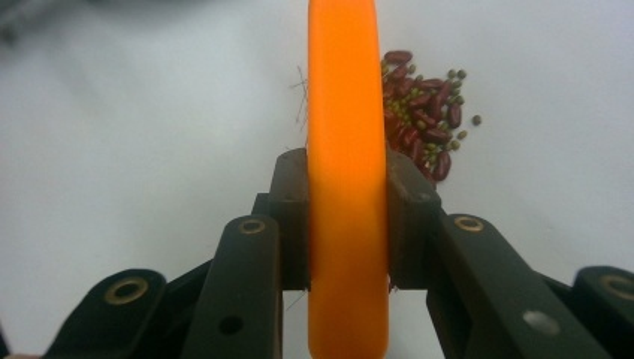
* **depth reading for the orange brush near (347, 186) (millimeters):** 84
* **est. distance the orange brush near (347, 186) to the spot at (220, 47) (millimeters):** 177
* **measured depth of the beans near (419, 112) (millimeters):** 184
* **the spot at (405, 130) range from camera (millimeters):** 182
* **the spot at (220, 47) depth value (millimeters):** 218
* **the spot at (452, 151) depth value (millimeters):** 178
* **farthest of the spot at (510, 160) and the spot at (32, 108):** spot at (32, 108)
